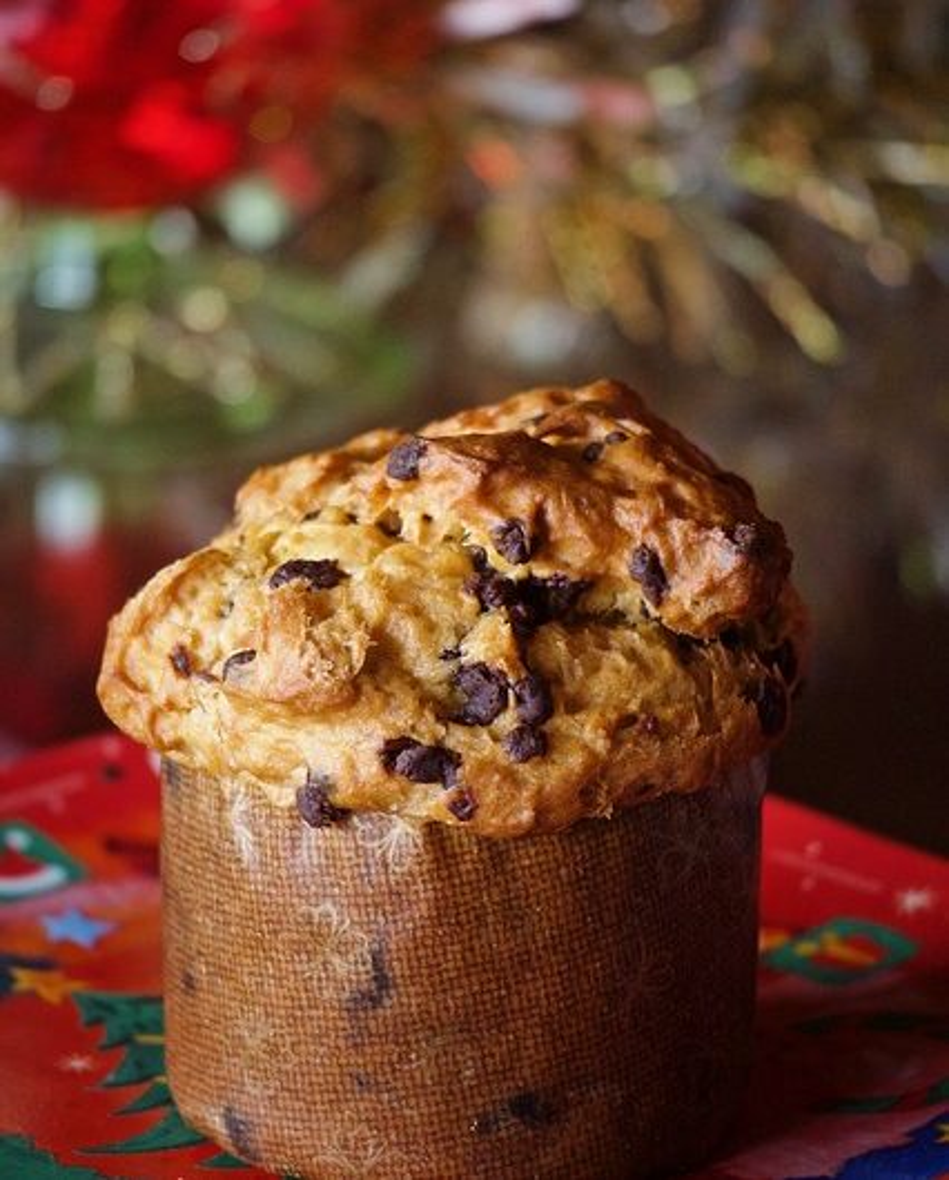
<question>real length of the golden brown crust at (475, 622)? Give it in centimeters.</question>
<answer>9.2</answer>
<question>Check the length of the corrugated paper liner at (462, 987). Give it in centimeters.</question>
<answer>7.9</answer>
<question>How long is the chocolate chip at (419, 760) at its longest point? Give it in centimeters.</question>
<answer>1.1</answer>
<question>Depth to the golden brown crust at (475, 622), please. Give it in centimeters.</question>
<answer>49.2</answer>
